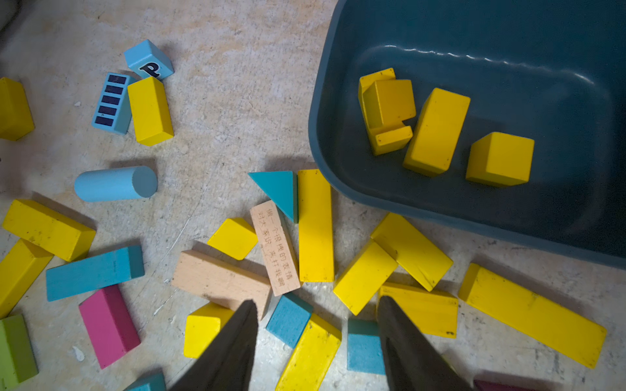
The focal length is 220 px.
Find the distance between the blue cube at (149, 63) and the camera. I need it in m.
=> 0.218 meters.
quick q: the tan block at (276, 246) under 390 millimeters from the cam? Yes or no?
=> Yes.
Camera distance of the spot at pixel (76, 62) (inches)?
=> 10.1 inches.
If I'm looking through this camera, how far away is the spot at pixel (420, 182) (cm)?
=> 19.3 centimeters.
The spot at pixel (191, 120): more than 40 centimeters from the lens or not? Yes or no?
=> No.
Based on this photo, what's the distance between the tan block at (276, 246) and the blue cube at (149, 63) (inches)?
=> 8.4 inches.
